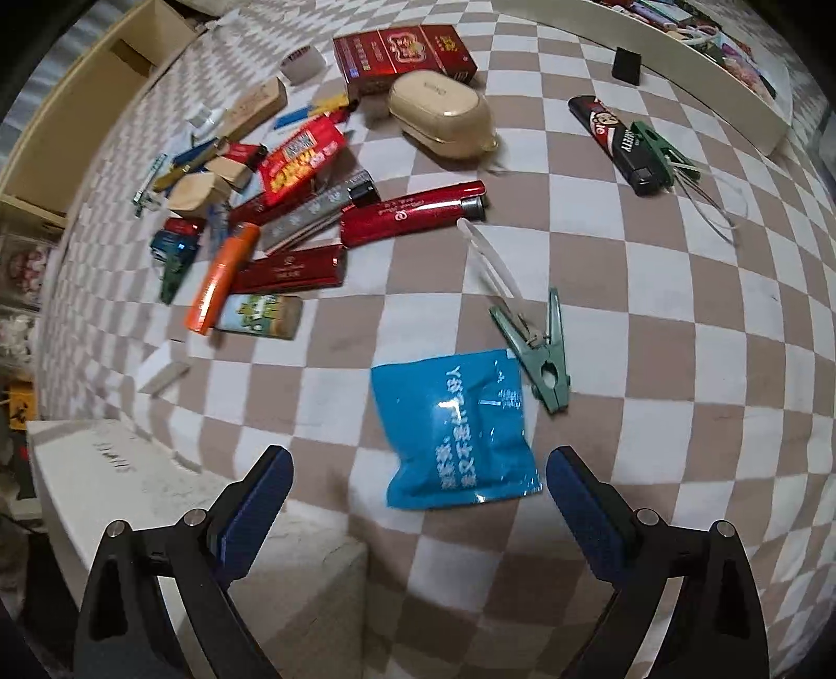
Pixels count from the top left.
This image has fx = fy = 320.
To reach the horizontal middle of the picture, the green clip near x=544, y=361 must slide left.
Vertical direction of the green clip from the beige case near x=437, y=109 in the frame: down
For the beige case near x=437, y=109 versus the blue packet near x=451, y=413 in the camera frame, the vertical direction is up.
